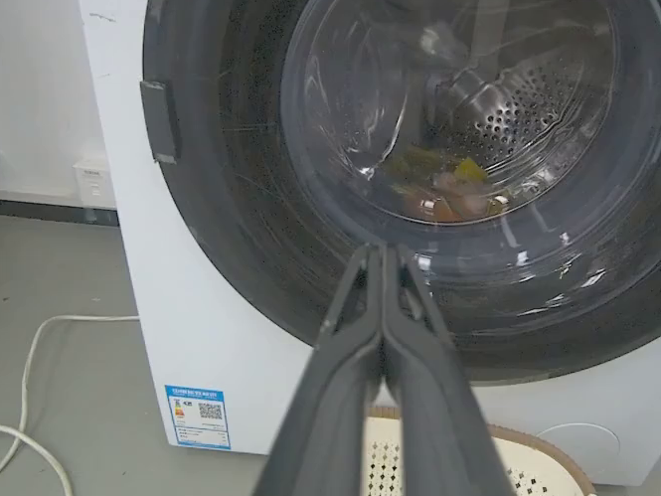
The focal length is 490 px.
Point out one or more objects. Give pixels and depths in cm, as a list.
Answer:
- door [480, 82]: 39.0 cm

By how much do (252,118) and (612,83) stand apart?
0.964 ft

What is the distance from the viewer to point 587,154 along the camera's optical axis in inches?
15.84

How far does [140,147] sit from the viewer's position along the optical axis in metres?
0.43

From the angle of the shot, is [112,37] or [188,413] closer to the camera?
[112,37]

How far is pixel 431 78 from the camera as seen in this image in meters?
0.40

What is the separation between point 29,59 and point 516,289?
1.03 metres

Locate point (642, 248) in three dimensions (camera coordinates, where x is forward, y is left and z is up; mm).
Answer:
(369, -254, -1)

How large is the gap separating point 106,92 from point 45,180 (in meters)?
0.86

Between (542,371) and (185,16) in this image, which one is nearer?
(185,16)

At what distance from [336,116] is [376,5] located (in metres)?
0.10

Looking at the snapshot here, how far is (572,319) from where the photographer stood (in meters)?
0.41

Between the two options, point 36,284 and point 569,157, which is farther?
point 36,284

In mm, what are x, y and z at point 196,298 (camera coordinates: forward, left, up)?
(512, 135, -52)

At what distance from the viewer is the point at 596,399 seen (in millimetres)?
509

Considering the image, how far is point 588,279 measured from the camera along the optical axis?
395 millimetres

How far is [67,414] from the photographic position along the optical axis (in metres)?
0.73

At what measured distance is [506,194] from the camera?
43.6 cm
